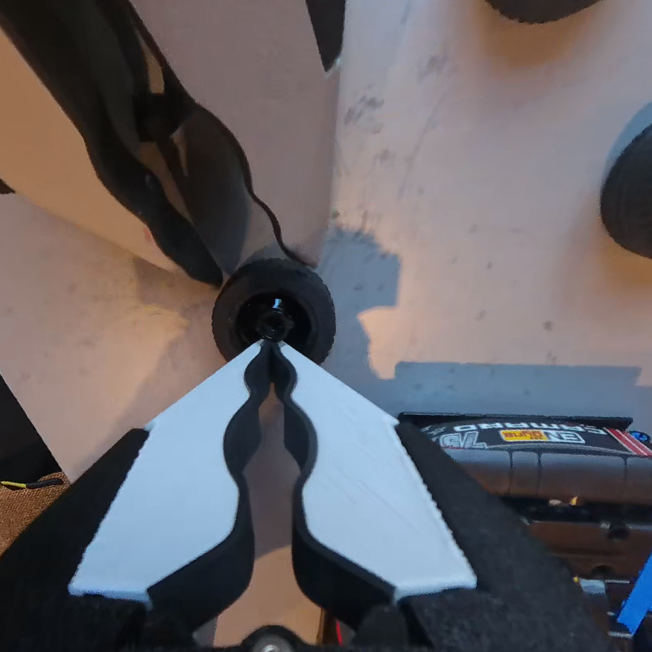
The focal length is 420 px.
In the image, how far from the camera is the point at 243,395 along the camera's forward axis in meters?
0.103

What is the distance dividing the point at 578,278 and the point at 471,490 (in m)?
0.108

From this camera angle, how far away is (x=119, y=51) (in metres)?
0.121

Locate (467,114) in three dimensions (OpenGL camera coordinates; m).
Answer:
(0.040, 0.060, -0.144)

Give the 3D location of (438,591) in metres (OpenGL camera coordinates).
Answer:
(0.017, -0.040, -0.061)

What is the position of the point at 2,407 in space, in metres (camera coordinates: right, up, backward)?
(-0.217, -0.055, -0.254)

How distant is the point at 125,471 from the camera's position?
0.076m

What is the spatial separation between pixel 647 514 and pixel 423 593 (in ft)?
0.391

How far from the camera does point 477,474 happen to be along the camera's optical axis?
0.421ft

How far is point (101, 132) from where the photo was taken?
0.300 feet

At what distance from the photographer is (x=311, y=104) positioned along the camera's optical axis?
87 millimetres

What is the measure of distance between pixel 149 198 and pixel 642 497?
0.529 ft

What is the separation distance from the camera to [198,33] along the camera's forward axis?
7.4 centimetres

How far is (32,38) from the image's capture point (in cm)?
7.3

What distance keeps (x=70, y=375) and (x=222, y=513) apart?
128 mm

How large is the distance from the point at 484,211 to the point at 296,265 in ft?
0.210

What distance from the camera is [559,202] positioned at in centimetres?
15.3
